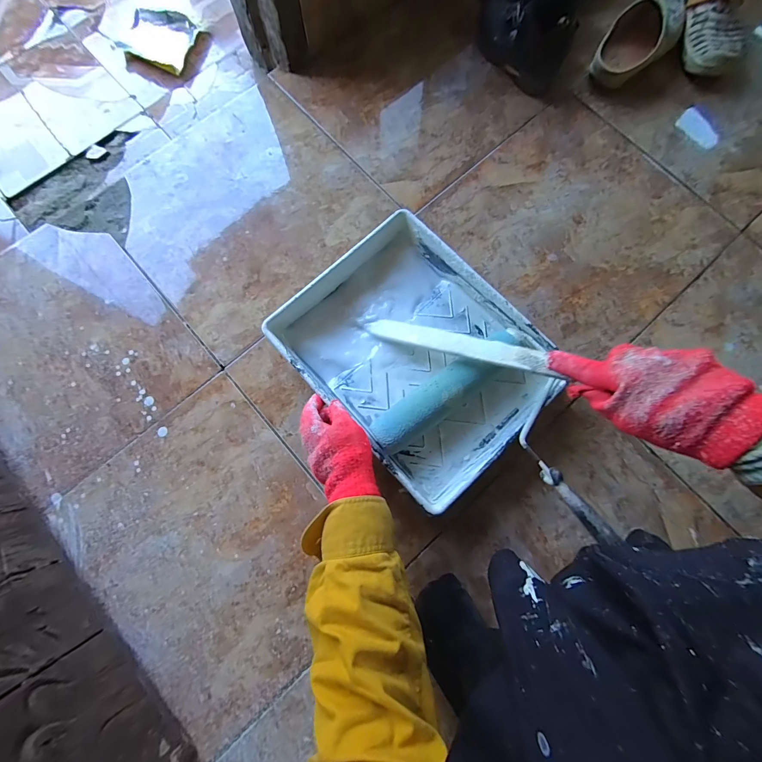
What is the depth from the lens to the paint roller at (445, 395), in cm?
43.5
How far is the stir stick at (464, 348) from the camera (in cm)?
45.1
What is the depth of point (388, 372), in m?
0.466
